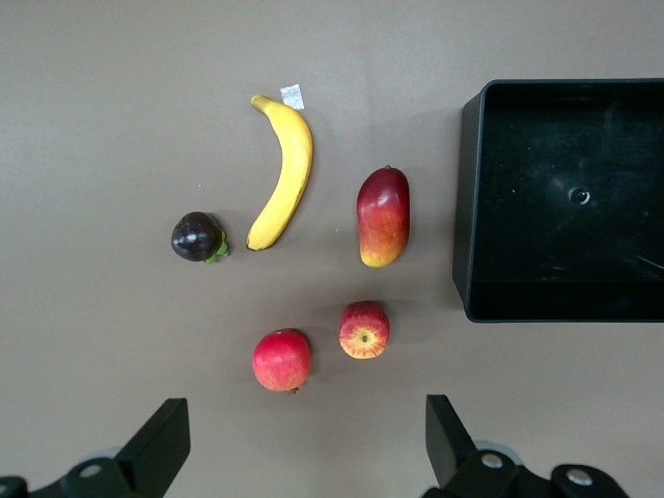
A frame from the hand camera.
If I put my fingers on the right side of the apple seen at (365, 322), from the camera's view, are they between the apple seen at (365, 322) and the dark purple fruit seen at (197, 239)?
no
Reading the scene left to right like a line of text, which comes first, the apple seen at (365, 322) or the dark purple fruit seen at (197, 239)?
the dark purple fruit
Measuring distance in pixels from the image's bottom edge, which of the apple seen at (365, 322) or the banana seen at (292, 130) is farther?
the banana
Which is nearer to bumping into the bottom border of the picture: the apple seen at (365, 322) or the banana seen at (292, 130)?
the apple
